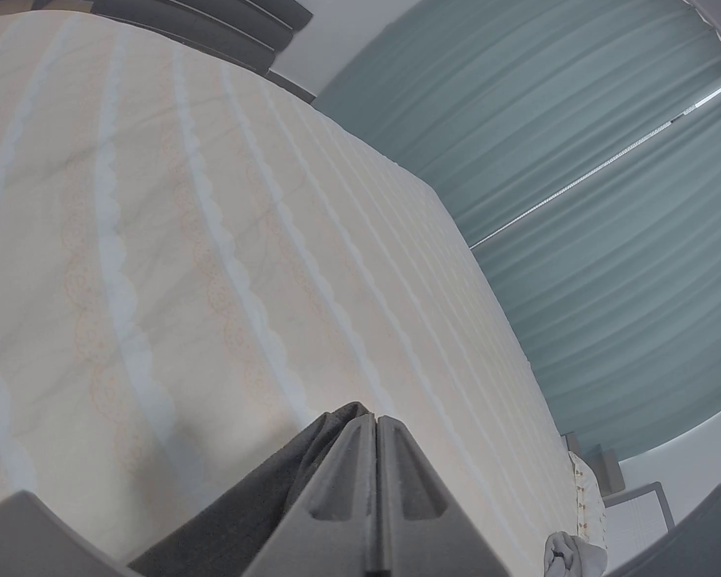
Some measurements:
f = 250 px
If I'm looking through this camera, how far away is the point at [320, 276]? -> Somewhere near 23.1 centimeters.
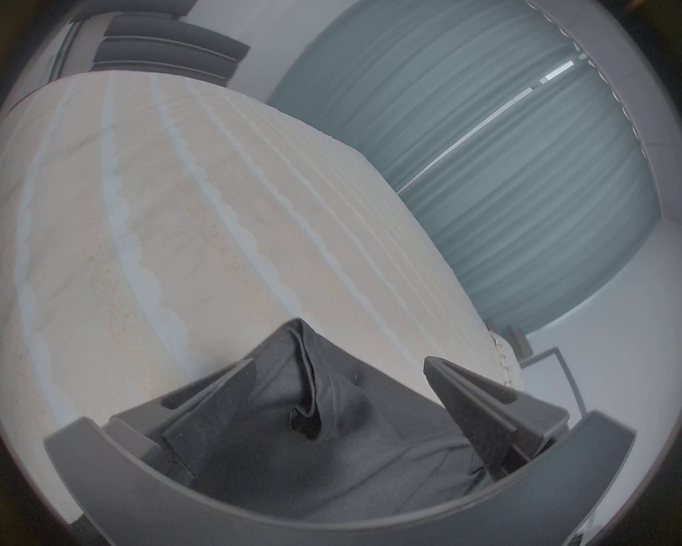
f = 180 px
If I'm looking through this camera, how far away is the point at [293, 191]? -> Somewhere near 22.1 centimeters.
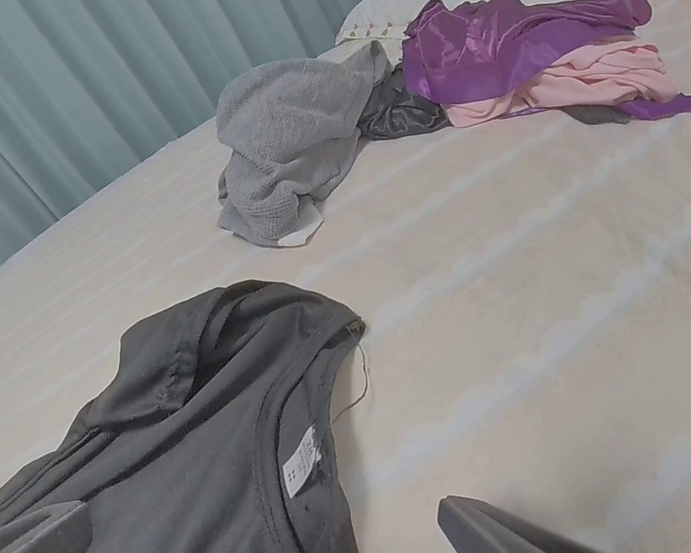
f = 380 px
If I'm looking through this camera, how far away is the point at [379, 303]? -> Somewhere near 23.8 centimeters.
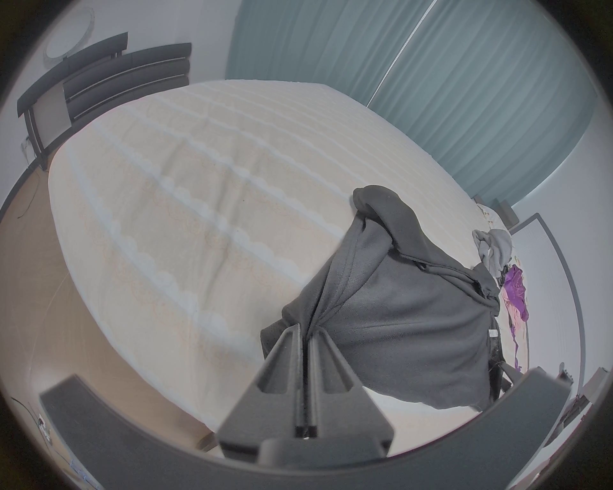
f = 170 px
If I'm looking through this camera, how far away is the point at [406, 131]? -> Somewhere near 107.0 centimeters.
